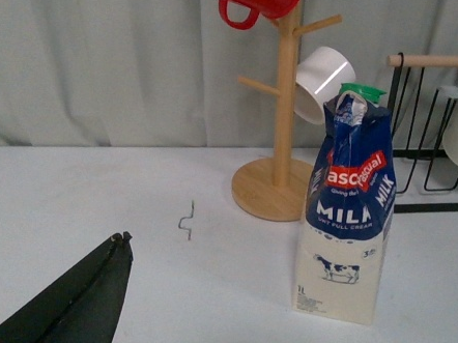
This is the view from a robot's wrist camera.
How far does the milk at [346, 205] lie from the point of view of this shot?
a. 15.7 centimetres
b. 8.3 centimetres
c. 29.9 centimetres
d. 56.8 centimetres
c.
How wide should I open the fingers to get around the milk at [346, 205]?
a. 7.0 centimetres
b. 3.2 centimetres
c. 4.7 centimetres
a.
